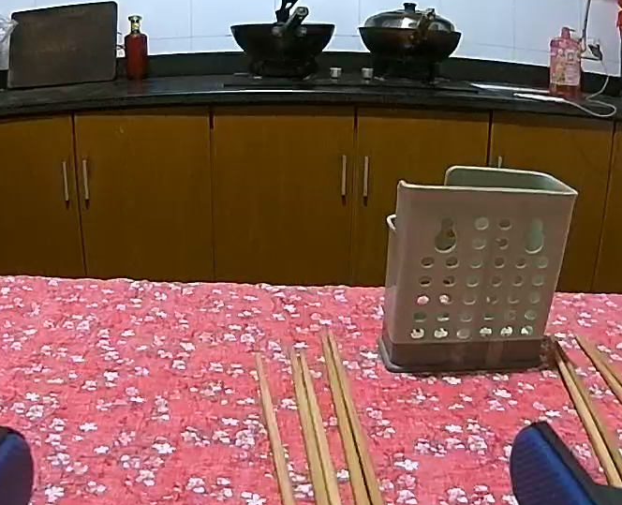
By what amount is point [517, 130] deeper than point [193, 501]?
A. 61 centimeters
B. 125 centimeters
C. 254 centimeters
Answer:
B
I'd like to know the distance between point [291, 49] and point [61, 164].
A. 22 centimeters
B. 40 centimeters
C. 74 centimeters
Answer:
C
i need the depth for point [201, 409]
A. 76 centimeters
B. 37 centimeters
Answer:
B
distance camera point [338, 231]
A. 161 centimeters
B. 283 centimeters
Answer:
A
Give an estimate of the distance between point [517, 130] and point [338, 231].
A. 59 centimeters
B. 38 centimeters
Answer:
A
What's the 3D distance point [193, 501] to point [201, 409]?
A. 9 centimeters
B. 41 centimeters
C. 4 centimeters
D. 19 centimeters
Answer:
A
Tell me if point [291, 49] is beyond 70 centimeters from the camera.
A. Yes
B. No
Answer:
A
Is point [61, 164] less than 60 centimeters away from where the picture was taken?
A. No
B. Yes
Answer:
A
